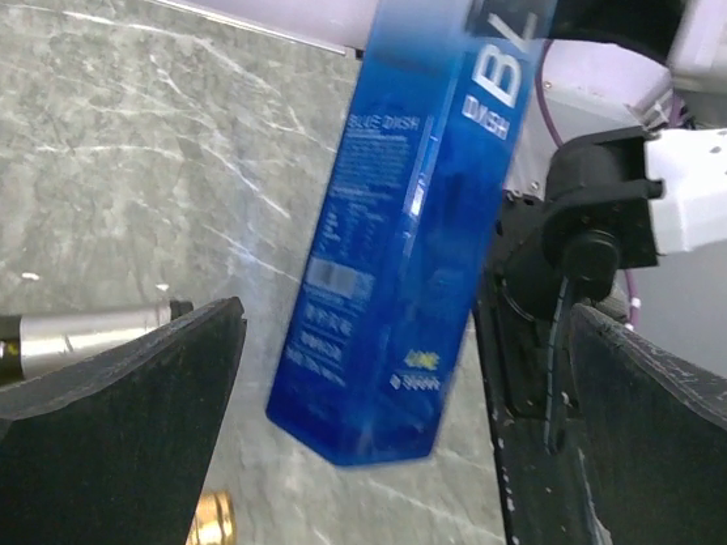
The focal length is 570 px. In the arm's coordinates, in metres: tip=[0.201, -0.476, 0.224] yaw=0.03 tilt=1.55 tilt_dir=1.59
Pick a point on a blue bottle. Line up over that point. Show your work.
Blue bottle: at (369, 357)
Going straight down, the gripper lands at: (314, 438)
Gap right in the picture ≈ 0.012 m
Gap up in the picture ≈ 0.024 m
Picture right, in the arm's axes = (cos(yaw), sin(yaw)) = (cos(0.03), sin(0.03)) = (1.000, 0.030)
Picture up, in the arm's axes = (-sin(yaw), cos(yaw)) = (-0.030, 1.000)
Move = gap right × picture right + gap up × picture up = 0.012 × (1.000, 0.030) + 0.024 × (-0.030, 1.000) = (0.011, 0.024) m
Goal = tip + move = (0.201, -0.476) + (0.011, 0.024) = (0.212, -0.452) m
Length of the move = √(0.011² + 0.024²) = 0.026 m
Lined up before the move (within 0.02 m)? 0.026 ≥ 0.02, so no
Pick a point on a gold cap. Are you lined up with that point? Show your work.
Gold cap: at (207, 536)
Going straight down, the gripper lands at: (314, 438)
Gap right in the picture ≈ -0.030 m
Gap up in the picture ≈ -0.028 m
Picture right, in the arm's axes = (cos(yaw), sin(yaw)) = (cos(0.03), sin(0.03)) = (1.000, 0.030)
Picture up, in the arm's axes = (-sin(yaw), cos(yaw)) = (-0.030, 1.000)
Move = gap right × picture right + gap up × picture up = -0.030 × (1.000, 0.030) + (-0.028) × (-0.030, 1.000) = (-0.029, -0.029) m
Goal = tip + move = (0.201, -0.476) + (-0.029, -0.029) = (0.172, -0.505) m
Length of the move = √((-0.029)² + (-0.029)²) = 0.041 m
Lined up (within 0.02 m)? 0.041 ≥ 0.02, so no
